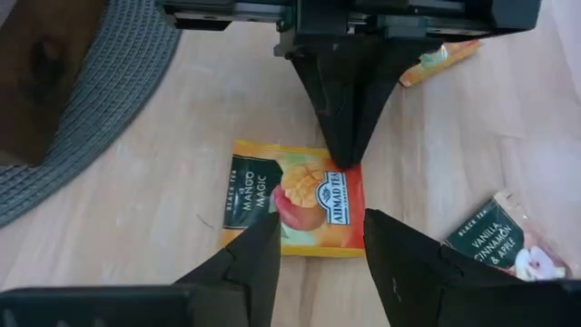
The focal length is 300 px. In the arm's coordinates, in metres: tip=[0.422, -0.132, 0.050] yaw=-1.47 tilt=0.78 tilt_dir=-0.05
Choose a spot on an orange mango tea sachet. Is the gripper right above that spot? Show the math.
Orange mango tea sachet: pixel (273, 204)
Where the gripper would land: (301, 239)
Offset right in the picture ≈ -0.014 m
Offset up in the picture ≈ 0.018 m
Picture right, in the arm's axes = (cos(yaw), sin(yaw)) = (cos(-1.47), sin(-1.47)) = (0.101, -0.995)
Picture up, in the arm's axes = (-sin(yaw), cos(yaw)) = (0.995, 0.101)
Move = offset right * picture right + offset up * picture up = -0.014 * (0.101, -0.995) + 0.018 * (0.995, 0.101) = (0.016, 0.016) m
New position = tip + move = (0.422, -0.132) + (0.016, 0.016) = (0.438, -0.116) m
Distance to move = sqrt(0.016^2 + 0.016^2) = 0.023 m
Lined up (within 0.02 m)? 0.023 >= 0.02, so no
